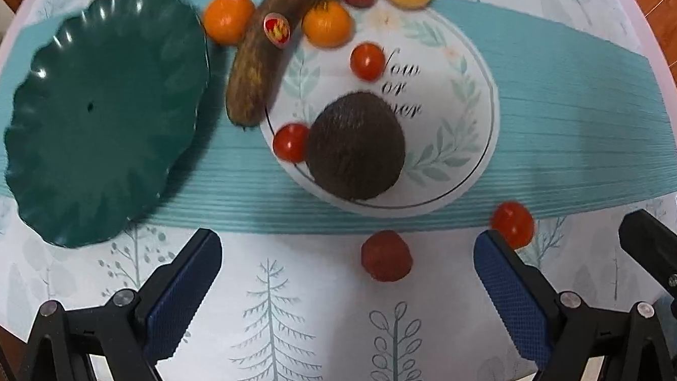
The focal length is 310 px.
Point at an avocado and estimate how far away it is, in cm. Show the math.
Pixel: (357, 147)
Opposite edges: (333, 101), (377, 196)
Size in the image = sqrt((377 - 333)^2 + (196 - 101)^2) = 105 px
True size: about 6.1 cm
Depth = focal length * true size / size in the image = 310 * 6.1 / 105 = 18.0 cm
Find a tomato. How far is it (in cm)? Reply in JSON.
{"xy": [511, 223], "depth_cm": 19.2}
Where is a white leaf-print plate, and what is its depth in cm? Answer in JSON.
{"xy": [447, 126], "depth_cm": 23.8}
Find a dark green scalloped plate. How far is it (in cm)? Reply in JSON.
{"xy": [103, 117], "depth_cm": 20.3}
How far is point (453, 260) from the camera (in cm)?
20.5
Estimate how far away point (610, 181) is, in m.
0.241
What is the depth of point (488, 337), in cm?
18.7
